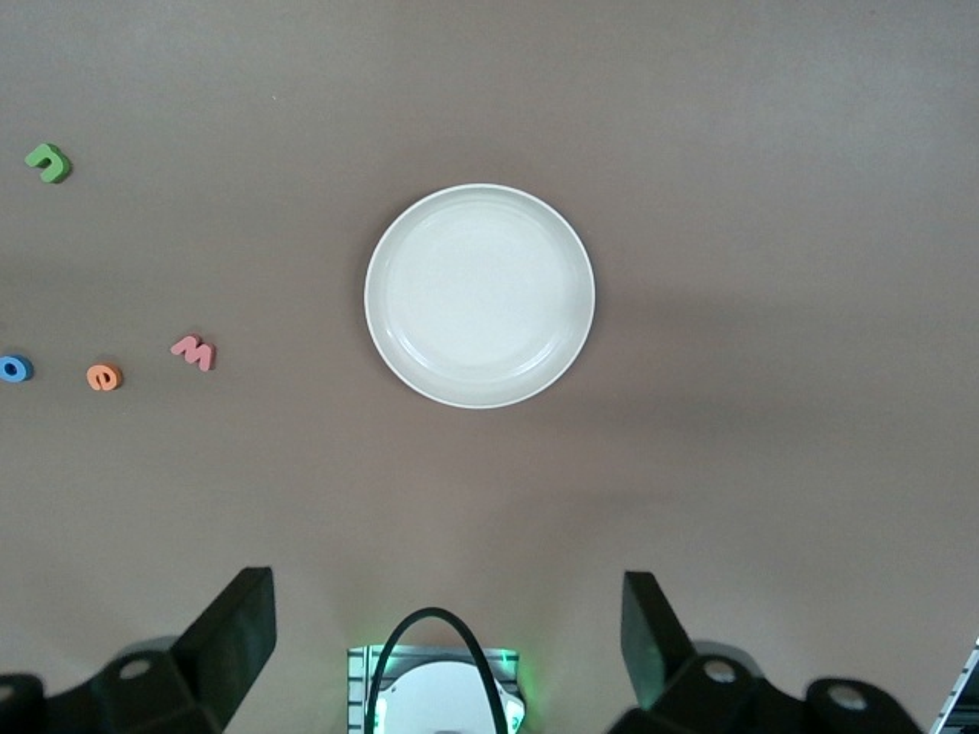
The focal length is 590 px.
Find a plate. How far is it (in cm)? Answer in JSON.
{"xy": [481, 282], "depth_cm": 52.4}
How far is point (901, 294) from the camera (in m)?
0.56
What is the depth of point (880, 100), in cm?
49.2
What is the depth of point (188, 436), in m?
0.57
